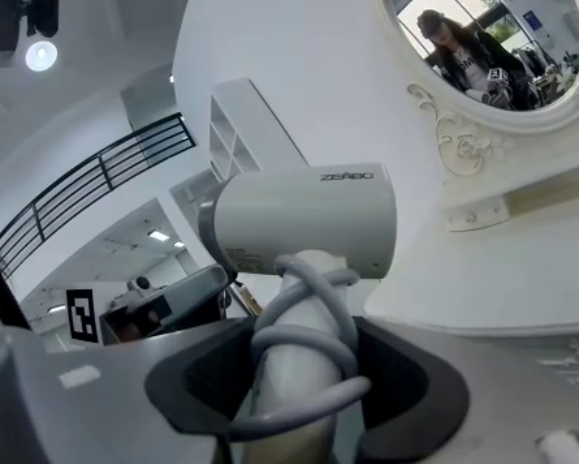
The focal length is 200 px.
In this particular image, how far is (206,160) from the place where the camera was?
2.946m

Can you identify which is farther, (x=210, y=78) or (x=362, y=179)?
(x=210, y=78)

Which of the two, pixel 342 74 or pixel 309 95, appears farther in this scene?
pixel 309 95

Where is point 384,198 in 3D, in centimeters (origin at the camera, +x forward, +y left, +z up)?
(9.5, -5.0, 1.7)

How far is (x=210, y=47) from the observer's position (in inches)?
42.09

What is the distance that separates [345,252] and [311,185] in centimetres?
4.2

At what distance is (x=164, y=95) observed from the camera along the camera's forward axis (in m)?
3.153

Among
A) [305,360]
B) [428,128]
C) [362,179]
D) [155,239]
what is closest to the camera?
[305,360]

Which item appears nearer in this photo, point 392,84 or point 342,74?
point 392,84

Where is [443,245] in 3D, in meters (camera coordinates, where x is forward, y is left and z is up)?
(0.416, -0.392, -0.041)

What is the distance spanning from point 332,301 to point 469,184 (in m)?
0.569

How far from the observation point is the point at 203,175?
3.032 m

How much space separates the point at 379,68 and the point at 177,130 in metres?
3.606

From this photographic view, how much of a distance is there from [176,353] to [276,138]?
42.30 inches

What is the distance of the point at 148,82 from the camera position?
2887 mm

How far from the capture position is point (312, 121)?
802mm

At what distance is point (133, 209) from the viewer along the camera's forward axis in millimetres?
2489

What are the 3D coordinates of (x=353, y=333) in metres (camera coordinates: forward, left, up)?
(0.087, -0.030, -0.050)

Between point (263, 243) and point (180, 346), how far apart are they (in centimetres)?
6.6

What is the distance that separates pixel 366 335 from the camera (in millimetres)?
83

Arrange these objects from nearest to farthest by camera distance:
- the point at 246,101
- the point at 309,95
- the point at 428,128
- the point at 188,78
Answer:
the point at 428,128 → the point at 309,95 → the point at 246,101 → the point at 188,78

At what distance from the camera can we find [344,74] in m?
0.541

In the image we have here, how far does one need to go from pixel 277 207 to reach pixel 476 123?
1.776ft
